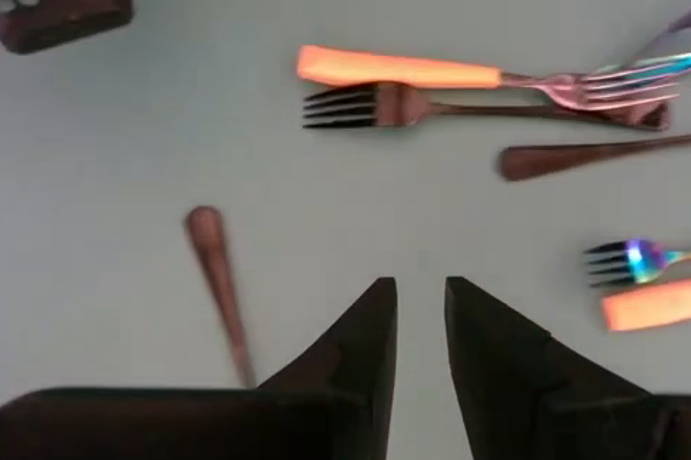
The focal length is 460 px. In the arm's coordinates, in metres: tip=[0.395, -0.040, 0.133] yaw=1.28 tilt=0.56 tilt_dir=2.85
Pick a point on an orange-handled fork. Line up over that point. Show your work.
Orange-handled fork: at (607, 90)
Going straight down, the gripper lands at: (396, 304)
Offset right in the image ≈ 0.118 m
Offset up in the image ≈ 0.117 m
Image right, in the arm's axes = (cos(yaw), sin(yaw)) = (cos(1.28), sin(1.28)) = (0.287, 0.958)
Image up, in the arm's axes = (-sin(yaw), cos(yaw)) = (-0.958, 0.287)
Move = offset right * image right + offset up * image up = 0.118 * (0.287, 0.958) + 0.117 * (-0.958, 0.287) = (-0.078, 0.147) m
Target = tip + move = (0.395, -0.040) + (-0.078, 0.147) = (0.317, 0.107) m
Distance to move = sqrt((-0.078)^2 + 0.147^2) = 0.166 m
Lined up before the move (within 0.02 m)? 0.166 >= 0.02, so no
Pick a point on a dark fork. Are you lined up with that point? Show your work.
Dark fork: at (386, 103)
Going straight down, the gripper lands at: (396, 304)
Offset right in the image ≈ -0.006 m
Offset up in the image ≈ 0.106 m
Image right, in the arm's axes = (cos(yaw), sin(yaw)) = (cos(1.28), sin(1.28)) = (0.287, 0.958)
Image up, in the arm's axes = (-sin(yaw), cos(yaw)) = (-0.958, 0.287)
Move = offset right * image right + offset up * image up = -0.006 * (0.287, 0.958) + 0.106 * (-0.958, 0.287) = (-0.103, 0.025) m
Target = tip + move = (0.395, -0.040) + (-0.103, 0.025) = (0.292, -0.015) m
Distance to move = sqrt((-0.103)^2 + 0.025^2) = 0.106 m
Lined up (within 0.02 m)? 0.106 >= 0.02, so no
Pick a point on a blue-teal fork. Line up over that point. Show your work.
Blue-teal fork: at (633, 260)
Going straight down, the gripper lands at: (396, 304)
Offset right in the image ≈ 0.121 m
Offset up in the image ≈ 0.022 m
Image right, in the arm's axes = (cos(yaw), sin(yaw)) = (cos(1.28), sin(1.28)) = (0.287, 0.958)
Image up, in the arm's axes = (-sin(yaw), cos(yaw)) = (-0.958, 0.287)
Move = offset right * image right + offset up * image up = 0.121 * (0.287, 0.958) + 0.022 * (-0.958, 0.287) = (0.014, 0.122) m
Target = tip + move = (0.395, -0.040) + (0.014, 0.122) = (0.409, 0.082) m
Distance to move = sqrt(0.014^2 + 0.122^2) = 0.123 m
Lined up before the move (within 0.02 m)? 0.123 >= 0.02, so no
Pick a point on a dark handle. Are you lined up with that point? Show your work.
Dark handle: at (528, 162)
Going straight down, the gripper lands at: (396, 304)
Offset right in the image ≈ 0.072 m
Offset up in the image ≈ 0.077 m
Image right, in the arm's axes = (cos(yaw), sin(yaw)) = (cos(1.28), sin(1.28)) = (0.287, 0.958)
Image up, in the arm's axes = (-sin(yaw), cos(yaw)) = (-0.958, 0.287)
Move = offset right * image right + offset up * image up = 0.072 * (0.287, 0.958) + 0.077 * (-0.958, 0.287) = (-0.053, 0.091) m
Target = tip + move = (0.395, -0.040) + (-0.053, 0.091) = (0.342, 0.051) m
Distance to move = sqrt((-0.053)^2 + 0.091^2) = 0.105 m
Lined up (within 0.02 m)? 0.105 >= 0.02, so no
